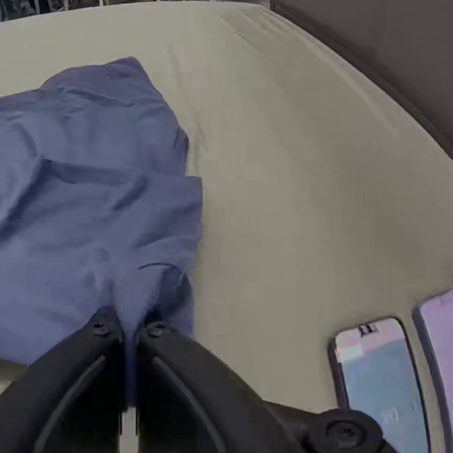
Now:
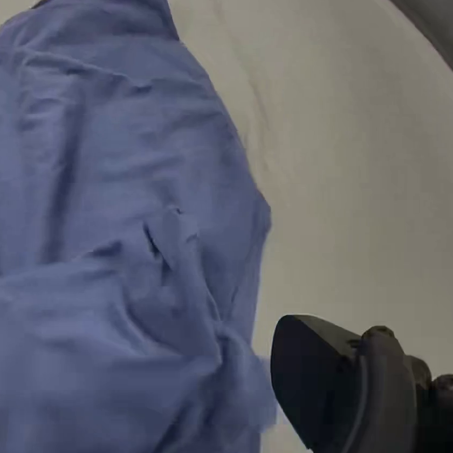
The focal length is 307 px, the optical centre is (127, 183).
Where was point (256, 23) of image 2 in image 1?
[205, 82]
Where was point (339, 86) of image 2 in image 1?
[259, 110]
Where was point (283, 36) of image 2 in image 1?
[222, 87]
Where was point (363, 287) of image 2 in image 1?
[268, 208]
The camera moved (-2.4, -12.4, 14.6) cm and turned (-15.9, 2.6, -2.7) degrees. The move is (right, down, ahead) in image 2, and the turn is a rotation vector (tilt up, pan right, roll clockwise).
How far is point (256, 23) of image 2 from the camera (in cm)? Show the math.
In image 1: (205, 82)
Lens distortion: too large to triangulate
Depth ~ 31.2 cm
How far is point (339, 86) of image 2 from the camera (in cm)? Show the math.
In image 1: (259, 110)
Lens distortion: too large to triangulate
Depth ~ 25.8 cm
